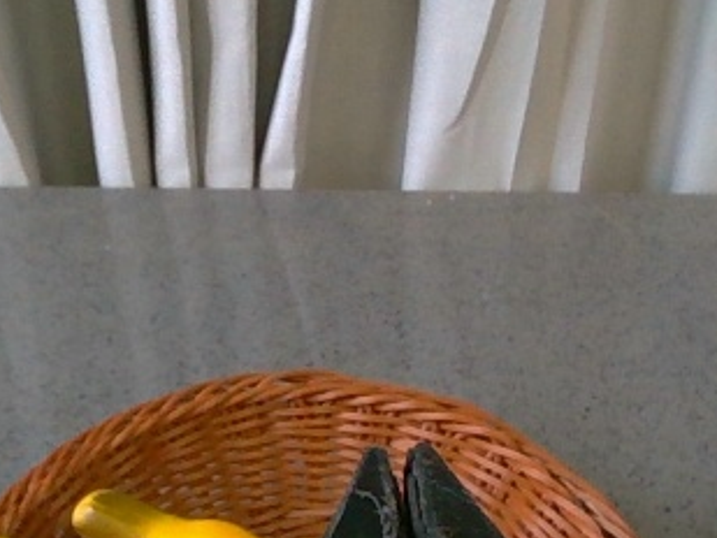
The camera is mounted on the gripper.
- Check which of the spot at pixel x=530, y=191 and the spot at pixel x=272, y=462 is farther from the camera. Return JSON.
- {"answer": "spot at pixel x=530, y=191"}
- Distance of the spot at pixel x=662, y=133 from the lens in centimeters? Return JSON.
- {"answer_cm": 65.0}
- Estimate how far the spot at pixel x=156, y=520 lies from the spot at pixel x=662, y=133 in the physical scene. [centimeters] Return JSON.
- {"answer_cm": 48.5}
